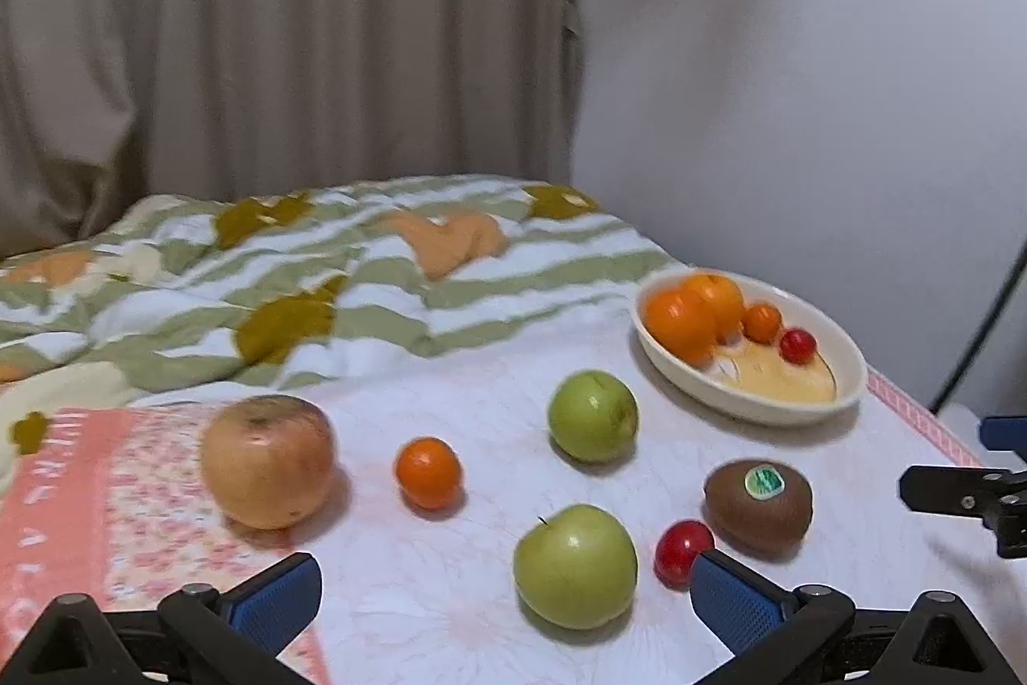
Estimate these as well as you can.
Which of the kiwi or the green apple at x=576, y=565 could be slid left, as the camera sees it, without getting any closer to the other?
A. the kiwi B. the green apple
B.
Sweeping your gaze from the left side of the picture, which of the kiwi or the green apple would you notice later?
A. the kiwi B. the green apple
A.
